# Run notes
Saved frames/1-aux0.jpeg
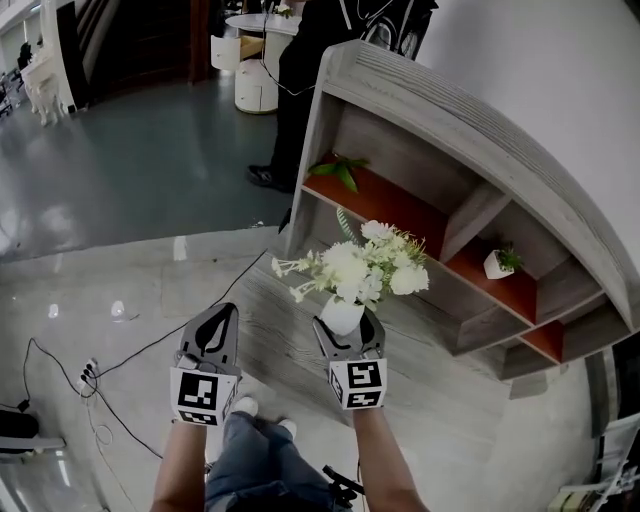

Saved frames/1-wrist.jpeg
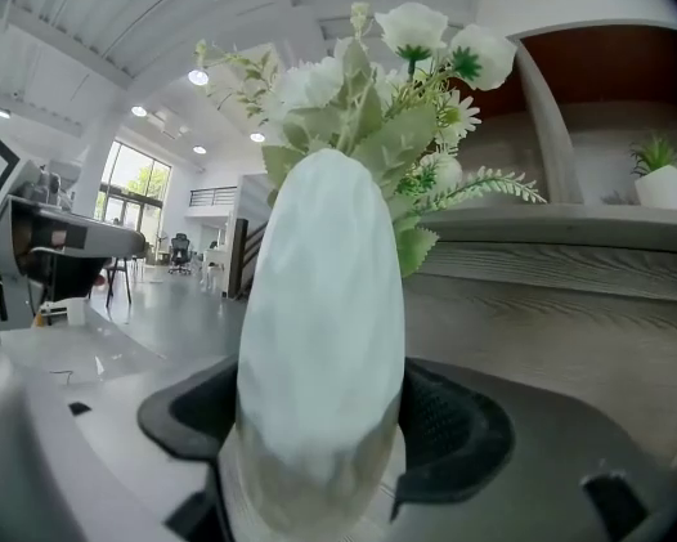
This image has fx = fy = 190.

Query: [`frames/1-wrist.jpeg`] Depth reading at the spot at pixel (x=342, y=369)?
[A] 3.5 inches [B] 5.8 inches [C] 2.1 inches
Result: C
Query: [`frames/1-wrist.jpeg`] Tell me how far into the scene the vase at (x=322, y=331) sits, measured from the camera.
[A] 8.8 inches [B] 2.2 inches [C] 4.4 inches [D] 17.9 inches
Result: B
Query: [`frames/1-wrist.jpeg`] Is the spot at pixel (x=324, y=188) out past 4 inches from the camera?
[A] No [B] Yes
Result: A
